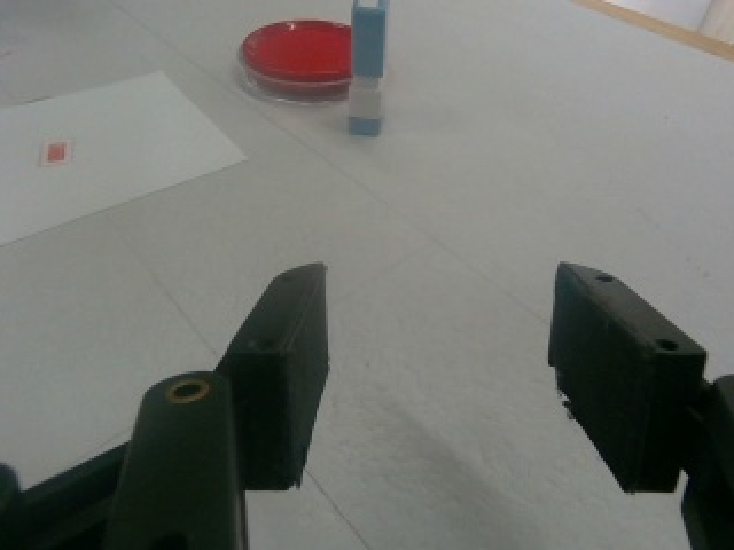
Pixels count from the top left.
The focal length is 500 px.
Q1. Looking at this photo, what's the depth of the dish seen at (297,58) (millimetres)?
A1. approximately 280 millimetres

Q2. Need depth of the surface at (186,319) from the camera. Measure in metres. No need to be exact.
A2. approximately 0.17 metres

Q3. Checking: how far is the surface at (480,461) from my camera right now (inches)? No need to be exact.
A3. approximately 5 inches

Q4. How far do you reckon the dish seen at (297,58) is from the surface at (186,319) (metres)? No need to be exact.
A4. approximately 0.18 metres

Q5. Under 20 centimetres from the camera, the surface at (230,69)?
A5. no

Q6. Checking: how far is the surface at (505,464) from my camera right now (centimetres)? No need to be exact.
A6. approximately 14 centimetres

